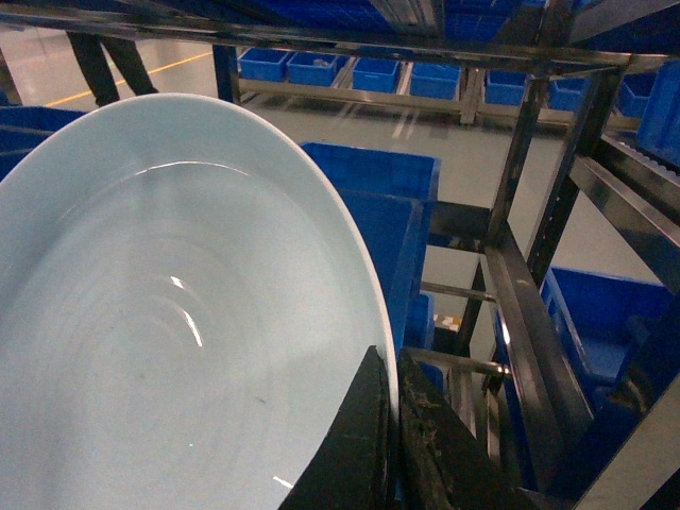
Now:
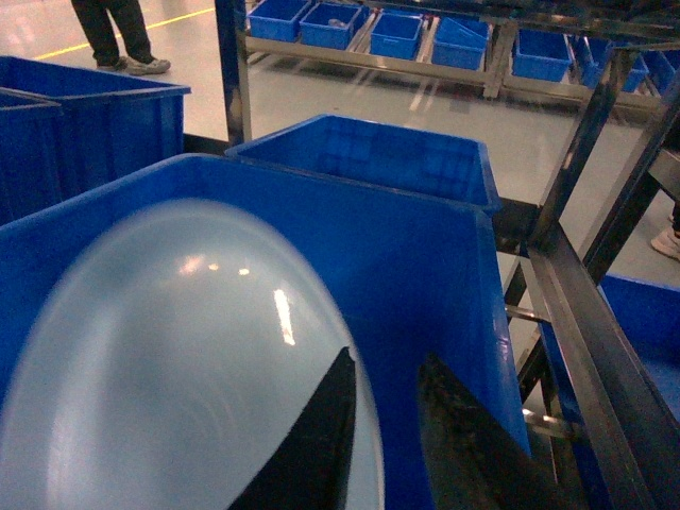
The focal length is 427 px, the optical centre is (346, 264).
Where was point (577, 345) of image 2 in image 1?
[511, 311]
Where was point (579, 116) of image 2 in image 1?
[511, 133]
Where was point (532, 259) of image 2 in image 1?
[487, 255]
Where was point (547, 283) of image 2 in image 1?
[496, 269]
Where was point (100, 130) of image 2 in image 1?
hidden
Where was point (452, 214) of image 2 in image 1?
[395, 204]
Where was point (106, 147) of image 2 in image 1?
hidden
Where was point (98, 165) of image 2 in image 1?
hidden
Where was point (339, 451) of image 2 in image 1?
on the gripper
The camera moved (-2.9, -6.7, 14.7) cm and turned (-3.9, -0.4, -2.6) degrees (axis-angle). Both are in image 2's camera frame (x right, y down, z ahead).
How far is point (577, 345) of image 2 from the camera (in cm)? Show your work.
Match in image 1: (511, 311)
Lens distortion: small
Corrected for the turn = (511, 311) rotated by (3.9, 0.4, 2.6) degrees = (512, 289)
Parallax in x = 512 - 577 = -65 px
Pixels from centre = 512 - 346 = 166 px
Depth = (focal length · move right - pixels from centre · move ahead) / parallax = (427 · (-2.9) - 166 · 14.7) / (-65) = (-1238.3 - 2440.2) / (-65) = -3678.5 / (-65) = 56.6 cm
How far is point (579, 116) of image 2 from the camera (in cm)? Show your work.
Match in image 1: (511, 133)
Lens distortion: small
Corrected for the turn = (511, 133) rotated by (3.9, 0.4, 2.6) degrees = (525, 108)
Parallax in x = 525 - 579 = -54 px
Pixels from centre = 525 - 346 = 179 px
Depth = (focal length · move right - pixels from centre · move ahead) / parallax = (427 · (-2.9) - 179 · 14.7) / (-54) = (-1238.3 - 2631.3) / (-54) = -3869.6 / (-54) = 71.7 cm
